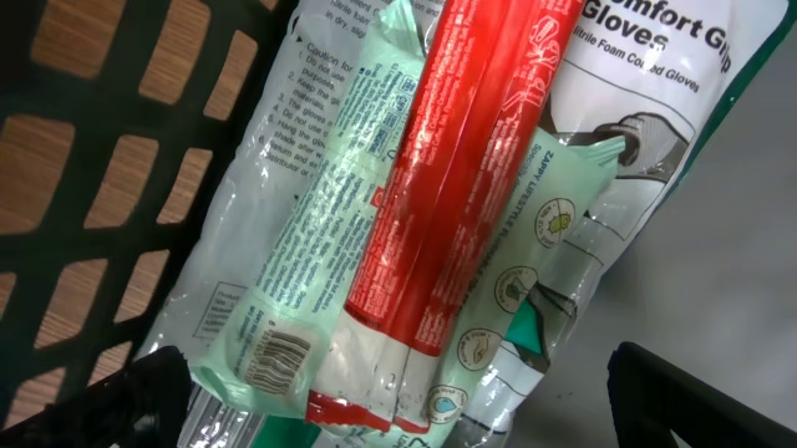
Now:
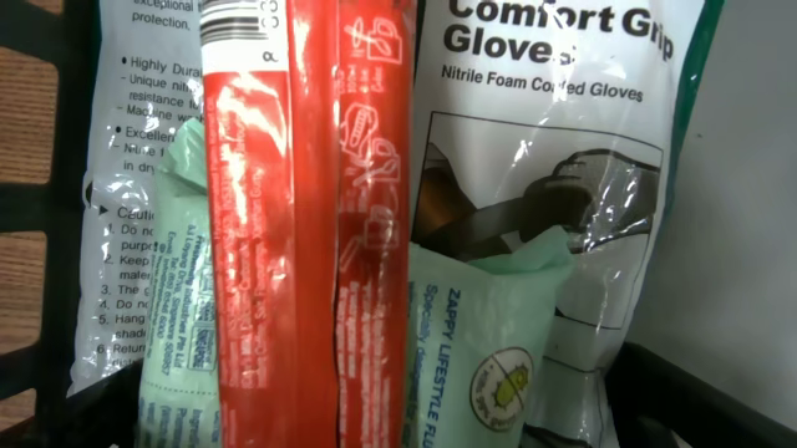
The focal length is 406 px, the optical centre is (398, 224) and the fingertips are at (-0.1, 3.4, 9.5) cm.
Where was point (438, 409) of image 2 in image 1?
[514, 220]
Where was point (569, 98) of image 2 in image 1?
[649, 75]
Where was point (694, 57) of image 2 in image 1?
[741, 78]
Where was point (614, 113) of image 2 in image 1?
[675, 94]
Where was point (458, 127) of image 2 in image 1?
[567, 71]
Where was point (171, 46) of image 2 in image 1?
out of view
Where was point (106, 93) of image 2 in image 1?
out of view
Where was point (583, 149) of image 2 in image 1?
[646, 111]
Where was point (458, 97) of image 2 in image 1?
[574, 50]
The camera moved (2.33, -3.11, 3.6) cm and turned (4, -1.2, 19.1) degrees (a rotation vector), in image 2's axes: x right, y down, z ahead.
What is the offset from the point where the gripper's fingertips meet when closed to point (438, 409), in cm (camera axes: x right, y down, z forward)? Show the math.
In image 1: (514, 220)
Lens distortion: small
With the camera's turn undone = (514, 220) rotated by (-4, 1.2, -19.1) degrees = (520, 209)
Disparity in y = 209 - 409 = -200 px
Pixels from centre = 209 - 224 = -15 px
Depth = (focal length * move down - pixels from centre * move ahead) / disparity = (406 * (-3.11) - (-15) * 3.6) / (-200) = (-1262.66 - (-54)) / (-200) = -1208.66 / (-200) = 6.0 cm
Right of the camera = (x - centre x) * depth / focal length = (438 - 398) * 6.0 / 406 = 0.6 cm
Down from the camera = (y - centre y) * depth / focal length = (409 - 224) * 6.0 / 406 = 2.7 cm
From the fingertips = (right, down, depth) - fingertips = (0.6, 2.7, 6.0) - (-0.1, 3.4, 9.5) = (0.7, -0.7, -3.5) cm
Between the fingers? no
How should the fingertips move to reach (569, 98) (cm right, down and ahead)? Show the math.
In image 1: (649, 75)
Lens distortion: small
With the camera's turn undone = (649, 75) rotated by (-4, 1.2, -19.1) degrees = (596, 31)
Disparity in y = 31 - 98 = -67 px
Pixels from centre = 31 - 224 = -193 px
Depth = (focal length * move down - pixels from centre * move ahead) / disparity = (406 * (-3.11) - (-193) * 3.6) / (-67) = (-1262.66 - (-694.8)) / (-67) = -567.86 / (-67) = 8.5 cm
Right of the camera = (x - centre x) * depth / focal length = (569 - 398) * 8.5 / 406 = 3.6 cm
Down from the camera = (y - centre y) * depth / focal length = (98 - 224) * 8.5 / 406 = -2.6 cm
From the fingertips = (right, down, depth) - fingertips = (3.6, -2.6, 8.5) - (-0.1, 3.4, 9.5) = (3.7, -6.0, -1.0) cm
Between the fingers? no
